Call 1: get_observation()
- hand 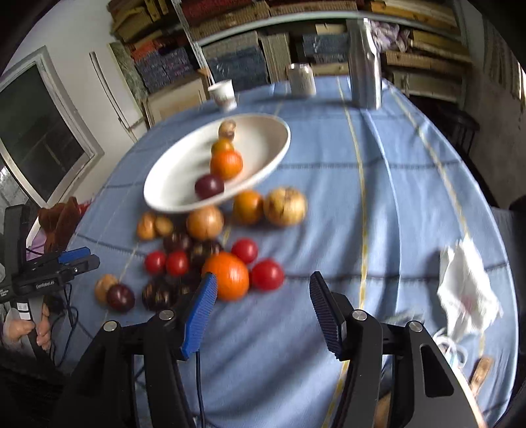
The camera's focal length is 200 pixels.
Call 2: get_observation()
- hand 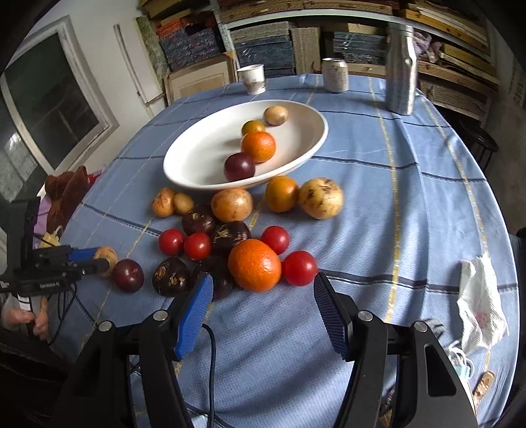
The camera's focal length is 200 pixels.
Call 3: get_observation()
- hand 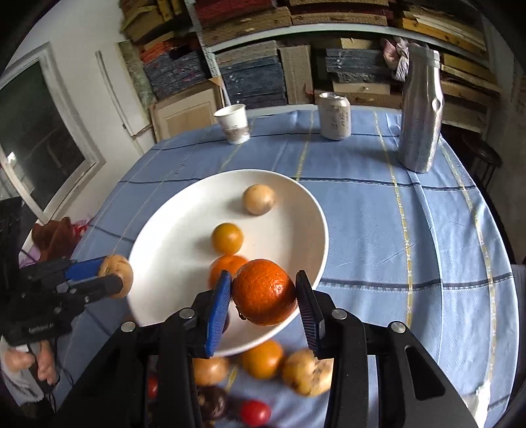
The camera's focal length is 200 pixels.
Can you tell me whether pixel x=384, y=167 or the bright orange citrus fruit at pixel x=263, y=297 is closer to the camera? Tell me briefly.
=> The bright orange citrus fruit at pixel x=263, y=297 is nearer the lens.
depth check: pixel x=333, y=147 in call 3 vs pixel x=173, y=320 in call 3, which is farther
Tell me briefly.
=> The more distant is pixel x=333, y=147 in call 3.
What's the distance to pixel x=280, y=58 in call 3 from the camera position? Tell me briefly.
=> Maybe 89.8 cm.
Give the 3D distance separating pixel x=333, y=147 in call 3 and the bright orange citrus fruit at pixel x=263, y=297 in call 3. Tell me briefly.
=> ~33.5 cm
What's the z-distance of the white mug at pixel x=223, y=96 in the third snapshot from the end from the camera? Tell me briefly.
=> Somewhere near 47.8 cm.
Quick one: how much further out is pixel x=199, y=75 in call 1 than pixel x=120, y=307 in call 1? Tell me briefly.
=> 88.0 cm, approximately.
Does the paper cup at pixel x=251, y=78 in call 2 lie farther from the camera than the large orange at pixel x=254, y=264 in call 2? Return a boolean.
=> true
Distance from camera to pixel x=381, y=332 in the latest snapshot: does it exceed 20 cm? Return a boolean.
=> false
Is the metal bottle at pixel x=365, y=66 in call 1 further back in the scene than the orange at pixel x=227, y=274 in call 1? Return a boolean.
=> true
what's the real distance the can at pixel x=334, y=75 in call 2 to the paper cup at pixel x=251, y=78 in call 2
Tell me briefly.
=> It comes to 22.1 cm.
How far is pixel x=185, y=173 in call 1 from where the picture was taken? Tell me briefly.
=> 33.3 cm.
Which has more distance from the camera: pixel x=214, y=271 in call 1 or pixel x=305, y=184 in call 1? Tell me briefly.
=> Pixel x=305, y=184 in call 1 is further.
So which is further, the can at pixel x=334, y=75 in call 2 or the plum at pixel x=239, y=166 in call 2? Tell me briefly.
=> That's the can.
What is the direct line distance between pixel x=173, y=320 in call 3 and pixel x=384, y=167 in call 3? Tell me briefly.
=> About 34.5 cm.
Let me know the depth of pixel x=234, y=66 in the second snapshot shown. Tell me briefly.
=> It's roughly 104.5 cm from the lens.
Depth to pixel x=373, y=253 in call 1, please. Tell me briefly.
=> The camera is 16.8 cm from pixel x=373, y=253 in call 1.
